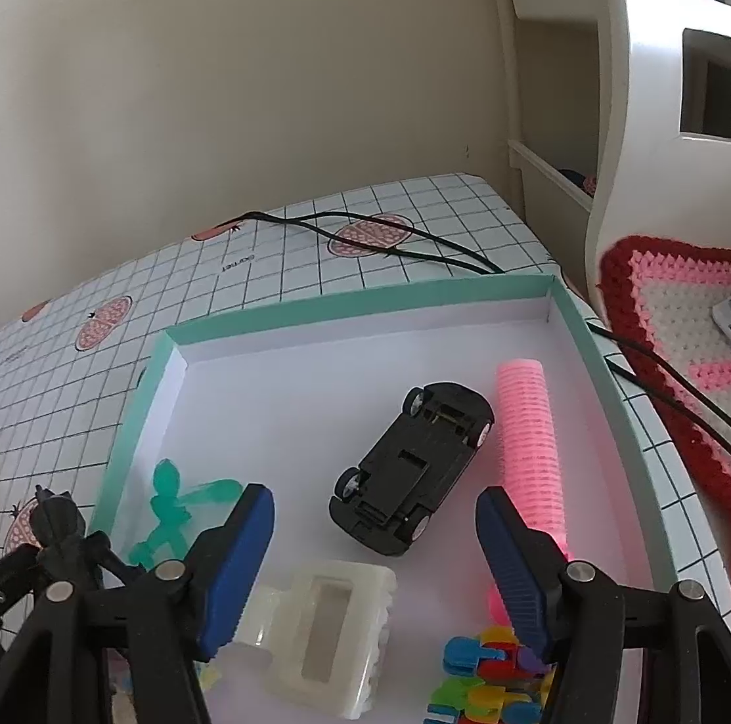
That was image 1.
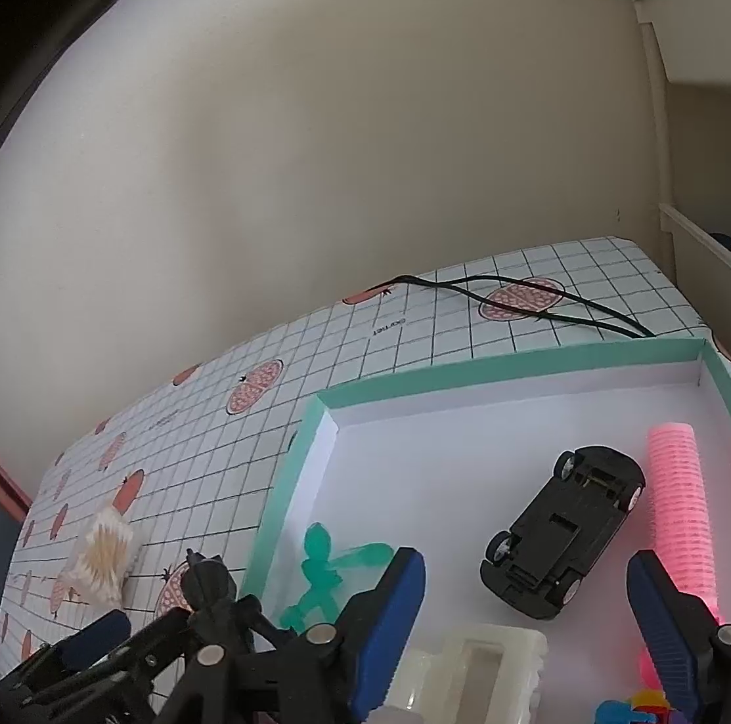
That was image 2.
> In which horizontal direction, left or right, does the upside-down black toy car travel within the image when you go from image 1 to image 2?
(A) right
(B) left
(A)
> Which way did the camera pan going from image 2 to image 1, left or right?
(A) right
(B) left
(A)
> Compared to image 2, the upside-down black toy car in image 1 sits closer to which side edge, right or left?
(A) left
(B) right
(A)
